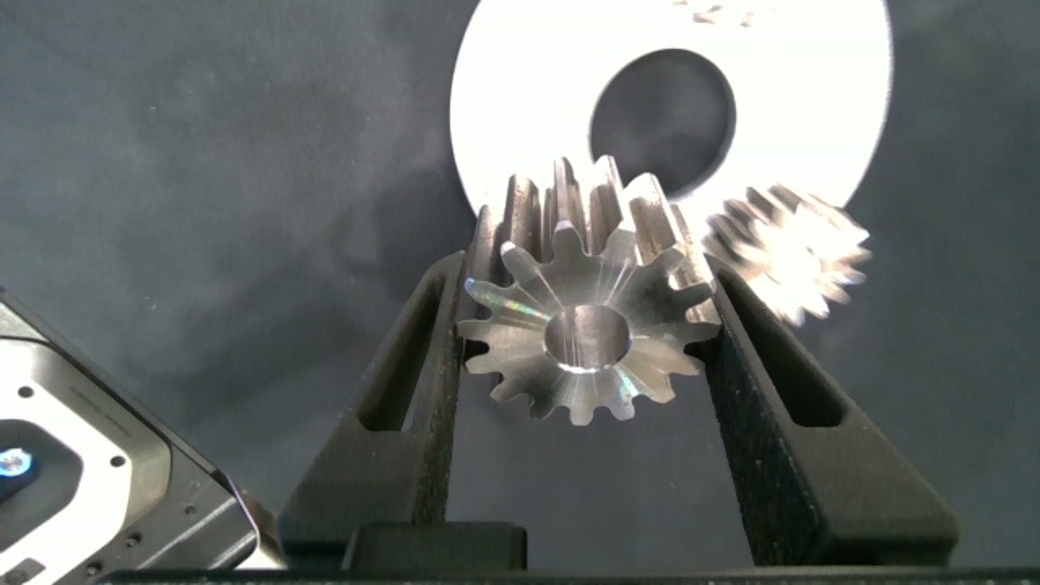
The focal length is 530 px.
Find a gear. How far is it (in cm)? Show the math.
Pixel: (602, 311)
Edge pixels: (529, 396), (671, 210)
Size in pixels = √((671 − 529)² + (396 − 210)²) = 234 px
True size ≈ 4.6 cm
Depth = focal length × true size / size in pixels = 530 × 4.6 / 234 = 10.4 cm
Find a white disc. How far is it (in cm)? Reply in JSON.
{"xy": [800, 56], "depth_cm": 16.4}
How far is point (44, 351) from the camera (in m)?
0.290
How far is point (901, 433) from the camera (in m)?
0.241
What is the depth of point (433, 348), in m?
0.090
